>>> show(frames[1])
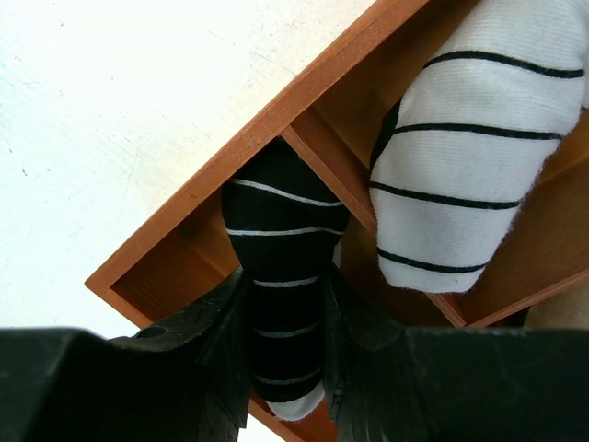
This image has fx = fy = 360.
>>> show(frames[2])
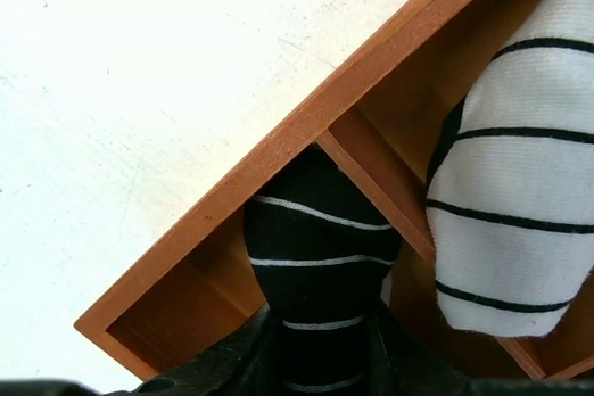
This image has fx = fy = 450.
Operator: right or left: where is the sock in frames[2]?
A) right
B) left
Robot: A)
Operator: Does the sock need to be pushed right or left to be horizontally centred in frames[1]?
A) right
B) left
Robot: B)
